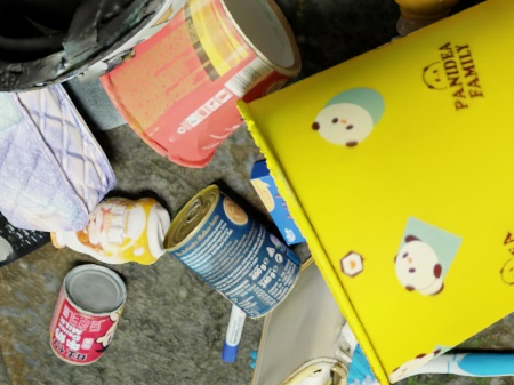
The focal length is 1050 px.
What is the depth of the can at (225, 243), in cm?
96.6
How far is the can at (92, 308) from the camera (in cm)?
108.0
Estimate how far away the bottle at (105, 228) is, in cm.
98.8
